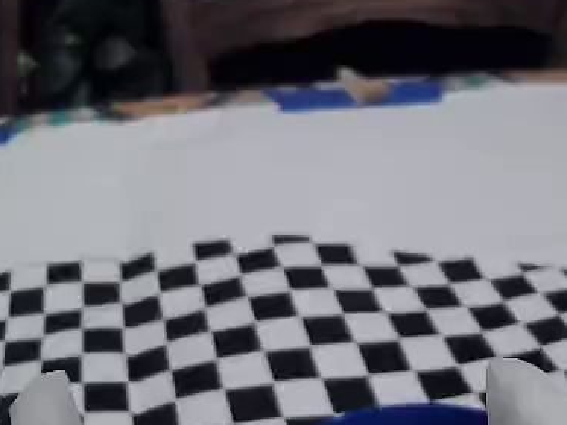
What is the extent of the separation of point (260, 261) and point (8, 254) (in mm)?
147

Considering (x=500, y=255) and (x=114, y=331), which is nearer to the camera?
(x=114, y=331)

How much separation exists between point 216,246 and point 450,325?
0.426 ft

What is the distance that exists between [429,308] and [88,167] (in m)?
0.26

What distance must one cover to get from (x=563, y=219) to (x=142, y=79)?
74.0cm

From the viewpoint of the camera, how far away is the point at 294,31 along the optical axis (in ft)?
2.32

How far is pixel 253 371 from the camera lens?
0.34m

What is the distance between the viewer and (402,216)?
0.47 meters

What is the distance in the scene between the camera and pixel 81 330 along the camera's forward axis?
37.5 centimetres

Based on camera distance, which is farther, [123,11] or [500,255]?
[123,11]

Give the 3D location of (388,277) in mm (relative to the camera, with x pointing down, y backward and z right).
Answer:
(32, -407, 51)

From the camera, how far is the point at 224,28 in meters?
0.70

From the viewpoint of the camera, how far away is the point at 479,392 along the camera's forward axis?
0.33m

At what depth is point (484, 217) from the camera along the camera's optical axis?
46.2 cm

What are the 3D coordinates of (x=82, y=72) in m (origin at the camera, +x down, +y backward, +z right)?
(-0.184, -1.047, -0.270)

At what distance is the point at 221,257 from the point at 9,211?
15.4 cm

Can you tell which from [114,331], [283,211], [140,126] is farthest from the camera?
[140,126]

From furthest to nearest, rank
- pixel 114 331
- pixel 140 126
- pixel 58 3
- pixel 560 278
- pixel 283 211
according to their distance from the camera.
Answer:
pixel 58 3 > pixel 140 126 > pixel 283 211 > pixel 560 278 > pixel 114 331

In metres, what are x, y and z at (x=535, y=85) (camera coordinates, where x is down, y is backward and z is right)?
(-0.108, -0.672, 0.209)

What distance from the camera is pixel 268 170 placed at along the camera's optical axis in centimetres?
51.6

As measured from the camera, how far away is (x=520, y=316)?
14.80 inches

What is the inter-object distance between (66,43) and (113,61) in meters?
0.07

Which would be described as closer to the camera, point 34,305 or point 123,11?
point 34,305
